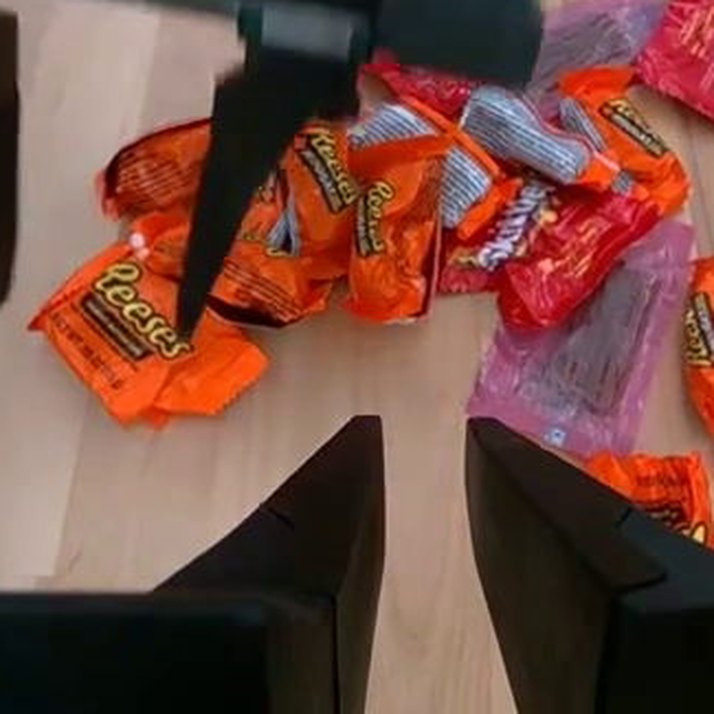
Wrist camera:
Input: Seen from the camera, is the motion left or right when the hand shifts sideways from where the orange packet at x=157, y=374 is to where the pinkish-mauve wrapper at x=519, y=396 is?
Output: Right.
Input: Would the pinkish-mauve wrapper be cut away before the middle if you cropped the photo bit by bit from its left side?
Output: No.
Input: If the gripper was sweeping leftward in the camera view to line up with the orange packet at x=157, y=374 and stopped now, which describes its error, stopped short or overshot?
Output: Stopped short.
